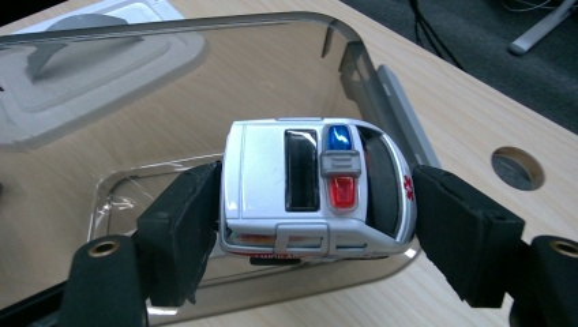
Before I do anything, I need to know how wide the toy ambulance located at (316,185) is. Answer in cm. Roughly is fine.
Answer:
about 6 centimeters
The toy ambulance located at (316,185) — depth? Answer in cm. Roughly is fine.
Answer:
about 8 centimeters
